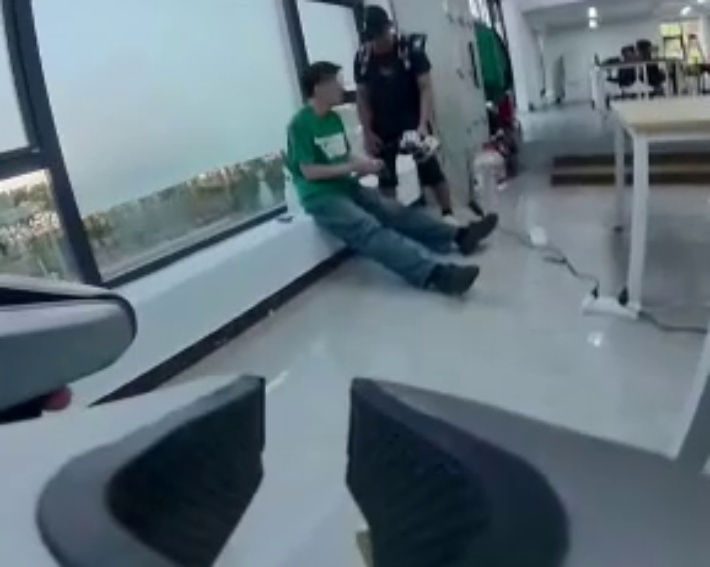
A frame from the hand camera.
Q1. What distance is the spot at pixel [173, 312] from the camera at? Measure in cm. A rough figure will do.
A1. 156 centimetres

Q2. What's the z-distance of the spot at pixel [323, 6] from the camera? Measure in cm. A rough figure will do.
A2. 223 centimetres

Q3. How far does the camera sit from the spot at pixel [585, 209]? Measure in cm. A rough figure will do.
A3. 238 centimetres

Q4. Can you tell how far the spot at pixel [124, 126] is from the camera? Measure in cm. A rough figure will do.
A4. 141 centimetres

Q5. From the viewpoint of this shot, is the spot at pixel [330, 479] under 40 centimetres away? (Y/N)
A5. N

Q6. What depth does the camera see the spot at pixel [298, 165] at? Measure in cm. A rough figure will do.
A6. 200 centimetres

